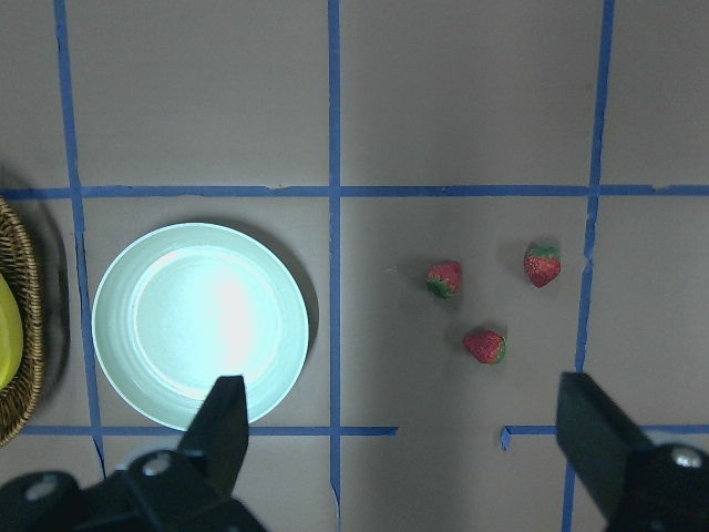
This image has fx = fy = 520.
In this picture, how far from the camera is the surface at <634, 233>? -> 48.1 centimeters
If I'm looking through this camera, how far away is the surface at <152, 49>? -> 45.0 centimeters
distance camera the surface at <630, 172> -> 47.2 centimeters
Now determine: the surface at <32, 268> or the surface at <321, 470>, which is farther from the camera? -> The surface at <321, 470>
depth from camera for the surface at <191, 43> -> 45.0 centimeters
